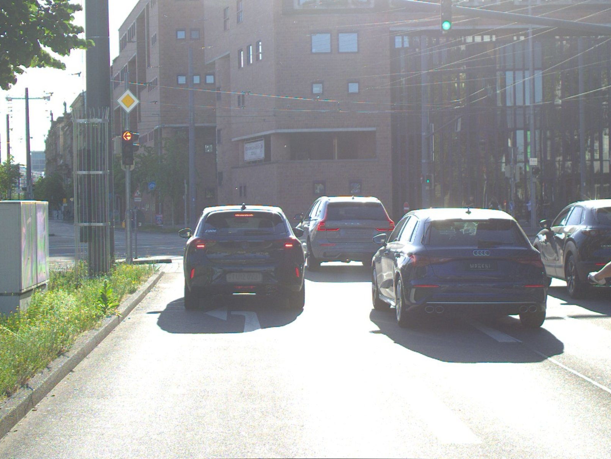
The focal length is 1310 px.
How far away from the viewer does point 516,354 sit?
13174 millimetres

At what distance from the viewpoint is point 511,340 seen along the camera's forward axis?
14448 mm

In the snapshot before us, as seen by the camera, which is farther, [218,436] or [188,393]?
[188,393]

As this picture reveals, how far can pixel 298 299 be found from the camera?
1838 cm

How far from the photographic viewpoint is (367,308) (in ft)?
61.8

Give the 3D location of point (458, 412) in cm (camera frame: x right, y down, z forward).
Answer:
(112, 132, 952)

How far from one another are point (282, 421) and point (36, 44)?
5910 mm

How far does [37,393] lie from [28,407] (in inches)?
26.9

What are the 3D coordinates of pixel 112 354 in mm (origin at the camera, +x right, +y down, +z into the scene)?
(-1900, 1217, 12896)

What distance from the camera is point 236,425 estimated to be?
894 cm

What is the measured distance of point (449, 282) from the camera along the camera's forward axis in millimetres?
14853

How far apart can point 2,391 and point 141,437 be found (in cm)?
144

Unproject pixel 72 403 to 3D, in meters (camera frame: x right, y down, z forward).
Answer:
(-1.75, 1.30, 9.86)

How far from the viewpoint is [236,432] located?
868cm

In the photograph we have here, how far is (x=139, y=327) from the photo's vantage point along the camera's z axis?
51.0ft

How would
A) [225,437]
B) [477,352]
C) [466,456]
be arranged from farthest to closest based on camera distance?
1. [477,352]
2. [225,437]
3. [466,456]

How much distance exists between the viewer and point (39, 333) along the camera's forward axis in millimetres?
12421

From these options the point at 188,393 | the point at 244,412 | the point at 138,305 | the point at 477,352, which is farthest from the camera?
the point at 138,305

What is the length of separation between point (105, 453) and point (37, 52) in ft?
21.0

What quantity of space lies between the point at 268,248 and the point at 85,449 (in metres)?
9.94

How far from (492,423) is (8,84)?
21.7 ft

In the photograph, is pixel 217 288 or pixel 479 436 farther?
pixel 217 288

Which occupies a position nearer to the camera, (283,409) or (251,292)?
(283,409)
